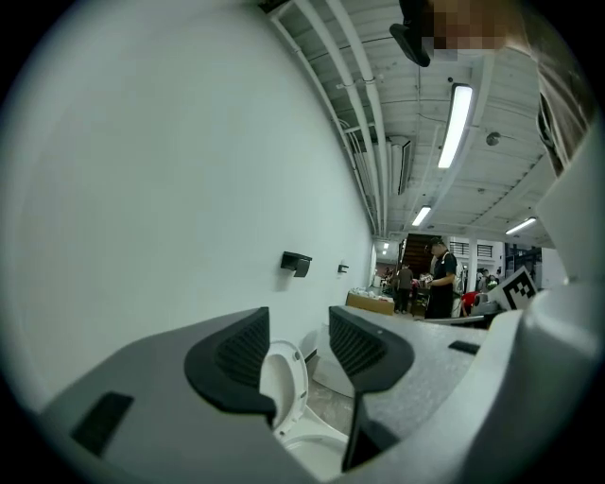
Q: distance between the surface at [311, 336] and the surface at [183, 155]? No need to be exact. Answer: 5 feet.
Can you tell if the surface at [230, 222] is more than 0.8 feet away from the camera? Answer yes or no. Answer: Yes.
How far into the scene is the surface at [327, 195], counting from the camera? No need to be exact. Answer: 4 feet.
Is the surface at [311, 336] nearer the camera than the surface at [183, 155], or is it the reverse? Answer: The surface at [183, 155].
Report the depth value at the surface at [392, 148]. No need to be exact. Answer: 5 feet.
